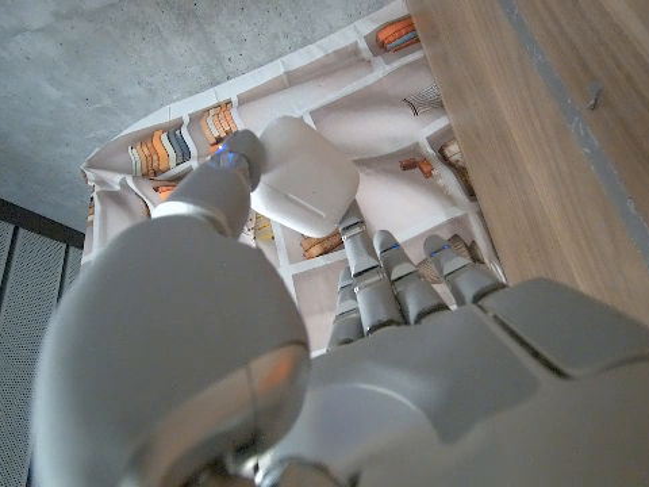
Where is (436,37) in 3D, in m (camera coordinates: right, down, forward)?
(0.219, -0.369, 0.586)

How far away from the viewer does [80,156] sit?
1.087 meters

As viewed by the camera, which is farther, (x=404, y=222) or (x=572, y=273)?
(x=404, y=222)

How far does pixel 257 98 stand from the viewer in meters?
0.782

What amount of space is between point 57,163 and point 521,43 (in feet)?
4.529

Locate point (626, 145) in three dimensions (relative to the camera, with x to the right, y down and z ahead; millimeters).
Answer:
(235, -70, 224)

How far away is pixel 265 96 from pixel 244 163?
2.463 ft

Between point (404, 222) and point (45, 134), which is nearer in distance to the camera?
point (404, 222)

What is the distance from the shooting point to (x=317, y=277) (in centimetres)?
55.2

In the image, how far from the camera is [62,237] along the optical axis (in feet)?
4.634

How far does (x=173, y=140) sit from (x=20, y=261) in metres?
0.953

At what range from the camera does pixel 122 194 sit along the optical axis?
0.778m

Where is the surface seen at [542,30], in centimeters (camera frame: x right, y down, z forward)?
(21.7, -19.4, 29.3)

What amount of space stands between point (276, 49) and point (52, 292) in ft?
4.285

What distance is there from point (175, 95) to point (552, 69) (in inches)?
38.04

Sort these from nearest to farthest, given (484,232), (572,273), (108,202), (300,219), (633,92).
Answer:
(300,219)
(633,92)
(572,273)
(484,232)
(108,202)

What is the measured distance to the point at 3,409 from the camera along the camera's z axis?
1080 mm

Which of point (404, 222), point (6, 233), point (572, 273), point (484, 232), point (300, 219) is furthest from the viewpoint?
point (6, 233)

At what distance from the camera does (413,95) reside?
0.664 m

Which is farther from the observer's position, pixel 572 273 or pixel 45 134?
pixel 45 134

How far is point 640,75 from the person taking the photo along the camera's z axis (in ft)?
0.672

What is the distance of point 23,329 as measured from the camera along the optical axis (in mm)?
1188

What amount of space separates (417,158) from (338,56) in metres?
0.359
